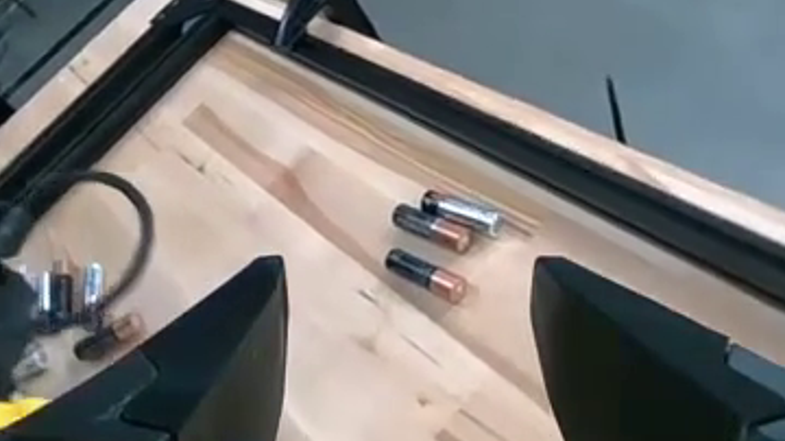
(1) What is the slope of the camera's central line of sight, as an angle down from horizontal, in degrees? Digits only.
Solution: 50
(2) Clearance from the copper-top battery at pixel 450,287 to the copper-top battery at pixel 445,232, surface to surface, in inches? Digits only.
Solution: 0.5
